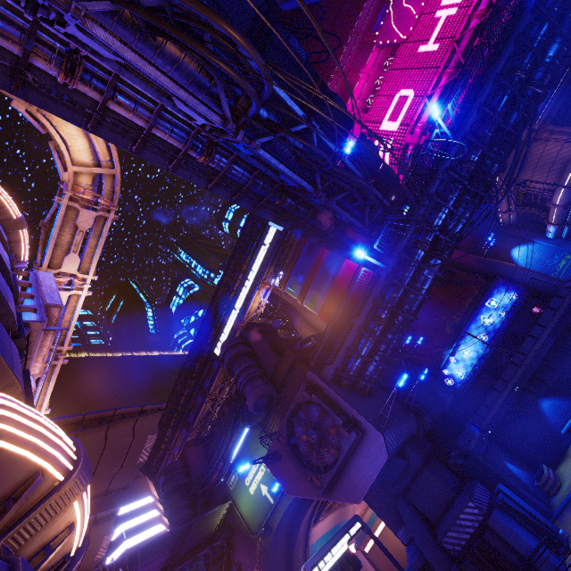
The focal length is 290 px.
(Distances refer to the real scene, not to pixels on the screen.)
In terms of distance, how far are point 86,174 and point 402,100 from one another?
99.3ft

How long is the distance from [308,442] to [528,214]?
34.3 metres

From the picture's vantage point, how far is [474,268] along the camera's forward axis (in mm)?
32125

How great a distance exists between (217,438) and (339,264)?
2802 cm

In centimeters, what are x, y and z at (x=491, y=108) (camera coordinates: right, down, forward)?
(1083, -932, 1503)

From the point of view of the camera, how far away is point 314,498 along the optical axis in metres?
16.6

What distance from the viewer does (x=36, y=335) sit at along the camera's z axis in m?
10.3

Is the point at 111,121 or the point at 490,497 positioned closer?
the point at 111,121

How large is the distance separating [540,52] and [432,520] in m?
25.1

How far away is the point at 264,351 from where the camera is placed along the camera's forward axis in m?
28.8

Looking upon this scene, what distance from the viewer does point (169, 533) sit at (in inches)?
794

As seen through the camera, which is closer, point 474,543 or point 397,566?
point 474,543

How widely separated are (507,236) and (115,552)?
6967 centimetres

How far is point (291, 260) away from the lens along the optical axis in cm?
4838

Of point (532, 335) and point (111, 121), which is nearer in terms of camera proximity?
point (111, 121)

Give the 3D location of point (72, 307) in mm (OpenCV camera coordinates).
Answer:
(-13090, 1345, 17562)

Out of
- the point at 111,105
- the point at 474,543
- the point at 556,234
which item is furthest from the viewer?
the point at 556,234

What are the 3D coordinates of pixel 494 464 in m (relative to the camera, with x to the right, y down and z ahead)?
(13.58, 11.61, 18.53)

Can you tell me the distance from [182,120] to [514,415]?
29.3m

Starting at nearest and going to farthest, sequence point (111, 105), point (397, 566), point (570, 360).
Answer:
point (111, 105)
point (397, 566)
point (570, 360)

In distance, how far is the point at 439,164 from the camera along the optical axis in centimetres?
1555

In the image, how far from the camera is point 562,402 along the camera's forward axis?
802 inches

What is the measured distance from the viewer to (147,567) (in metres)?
20.3
